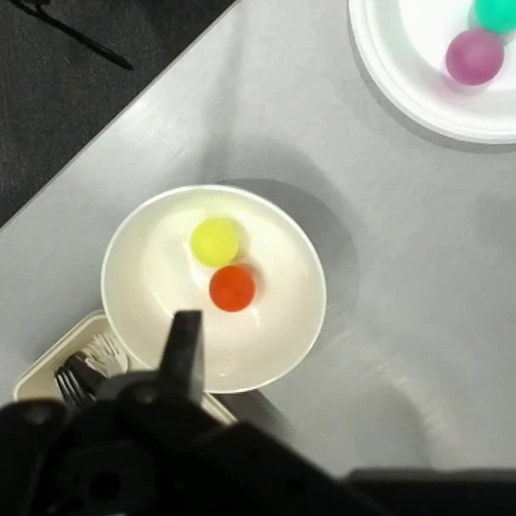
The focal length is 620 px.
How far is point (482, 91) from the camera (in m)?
0.465
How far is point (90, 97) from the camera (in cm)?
130.9
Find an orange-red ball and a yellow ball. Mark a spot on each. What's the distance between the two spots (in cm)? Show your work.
Orange-red ball: at (231, 288), depth ≈ 51.2 cm
Yellow ball: at (213, 241), depth ≈ 49.9 cm
Difference across the image ≈ 4.1 cm
Depth difference = 51.2 - 49.9 = 1.3 cm
Total distance = sqrt(difference across the image^2 + depth difference^2) = sqrt(4.1^2 + 1.3^2) = 4.3 cm
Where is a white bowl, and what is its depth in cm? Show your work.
Location: (283, 330)
Opposite edges: (109, 242), (320, 330)
Size in the image = sqrt((320 - 109)^2 + (330 - 242)^2) = 229 px
True size ≈ 17.6 cm
Distance from the camera = focal length * true size / size in the image = 620 * 17.6 / 229 = 47.7 cm
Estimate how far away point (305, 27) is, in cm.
47.2
